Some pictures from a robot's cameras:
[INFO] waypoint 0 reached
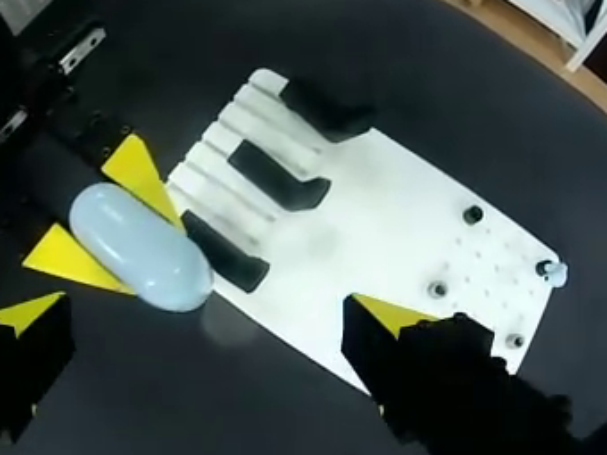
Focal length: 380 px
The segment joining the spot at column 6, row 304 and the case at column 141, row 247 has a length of 22.1 cm.
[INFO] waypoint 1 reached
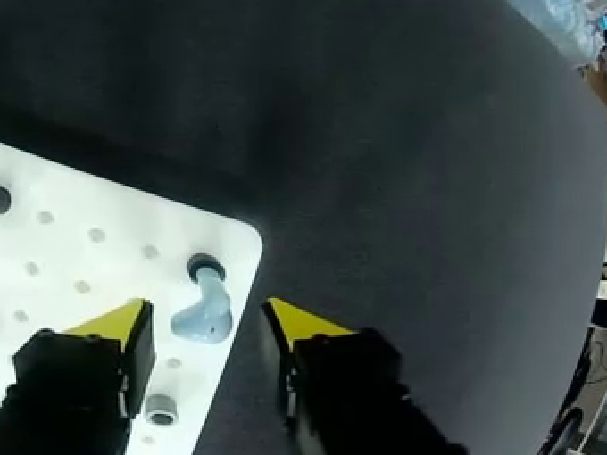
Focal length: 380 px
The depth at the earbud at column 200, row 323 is 10.1 cm.
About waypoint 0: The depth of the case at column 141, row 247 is 10.3 cm.
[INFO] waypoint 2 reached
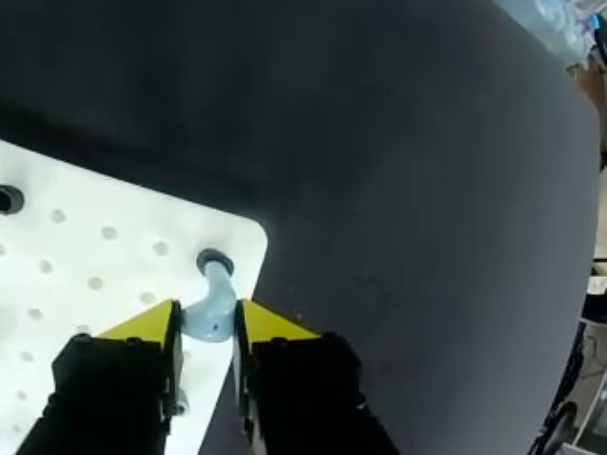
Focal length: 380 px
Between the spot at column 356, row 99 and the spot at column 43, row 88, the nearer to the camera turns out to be the spot at column 43, row 88.
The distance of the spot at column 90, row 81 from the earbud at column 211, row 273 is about 8.6 cm.
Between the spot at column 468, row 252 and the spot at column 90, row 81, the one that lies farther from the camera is the spot at column 468, row 252.
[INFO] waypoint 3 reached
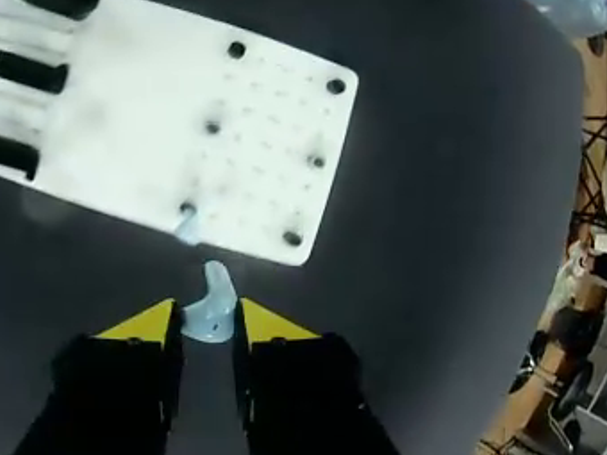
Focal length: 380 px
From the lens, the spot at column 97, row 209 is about 23.7 cm away.
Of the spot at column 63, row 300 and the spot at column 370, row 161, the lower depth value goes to the spot at column 63, row 300.
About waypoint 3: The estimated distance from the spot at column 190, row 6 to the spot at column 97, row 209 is 16.5 cm.
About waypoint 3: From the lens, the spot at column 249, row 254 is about 28.3 cm away.
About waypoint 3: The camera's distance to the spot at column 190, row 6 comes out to 23.3 cm.
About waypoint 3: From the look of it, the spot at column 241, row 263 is 28.3 cm from the camera.
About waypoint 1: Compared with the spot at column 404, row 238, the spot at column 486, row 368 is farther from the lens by 4.2 cm.
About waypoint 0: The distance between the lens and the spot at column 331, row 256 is 24.8 cm.
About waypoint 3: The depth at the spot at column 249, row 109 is 25.8 cm.
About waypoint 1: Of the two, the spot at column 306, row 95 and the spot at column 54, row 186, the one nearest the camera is the spot at column 54, row 186.
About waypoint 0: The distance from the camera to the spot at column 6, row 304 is 22.2 cm.
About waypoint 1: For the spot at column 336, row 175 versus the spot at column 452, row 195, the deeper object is the spot at column 452, row 195.
